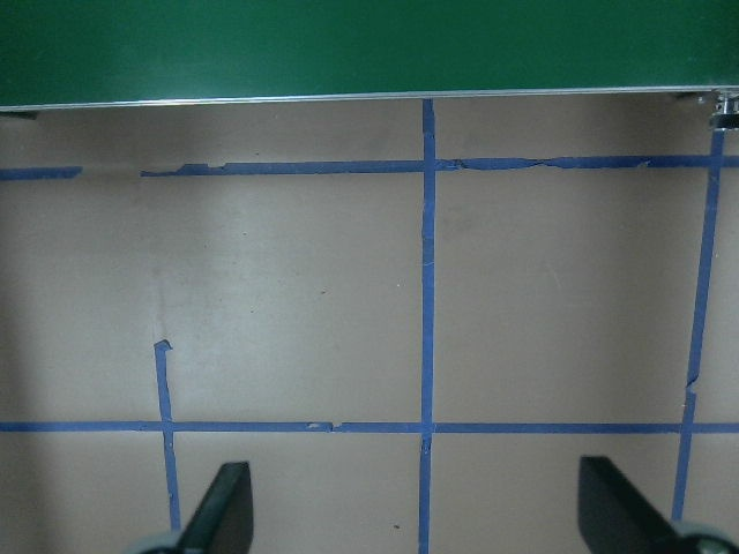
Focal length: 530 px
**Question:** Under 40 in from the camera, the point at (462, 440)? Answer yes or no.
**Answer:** yes

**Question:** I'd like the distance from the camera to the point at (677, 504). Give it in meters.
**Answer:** That's 0.504 m.

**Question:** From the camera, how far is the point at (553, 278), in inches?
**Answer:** It's about 18.4 in away.

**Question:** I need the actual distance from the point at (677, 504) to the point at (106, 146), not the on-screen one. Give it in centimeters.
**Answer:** Somewhere around 61.6 cm.

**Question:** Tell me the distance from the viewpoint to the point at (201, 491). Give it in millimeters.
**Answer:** 520 mm from the camera.

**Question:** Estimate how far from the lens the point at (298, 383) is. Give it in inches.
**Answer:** Around 19.5 in.

